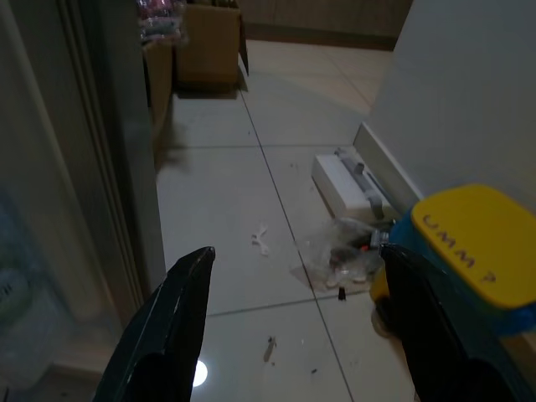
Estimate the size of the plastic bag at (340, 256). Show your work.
Physical size ≈ 18.5 cm
Edge pixels: (305, 264), (373, 249)
Size in pixels = √((373 - 305)² + (264 - 249)²) = 70 px
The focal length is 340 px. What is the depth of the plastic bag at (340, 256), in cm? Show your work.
Distance = focal length · physical size / size in pixels = 340 · 18.5 / 70 = 89.9 cm
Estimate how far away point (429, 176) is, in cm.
97.7
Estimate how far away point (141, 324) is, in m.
0.075
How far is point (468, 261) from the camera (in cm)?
57.9
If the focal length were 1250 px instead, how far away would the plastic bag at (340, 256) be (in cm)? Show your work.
Distance = focal length · physical size / size in pixels = 1250 · 18.5 / 70 = 330.4 cm
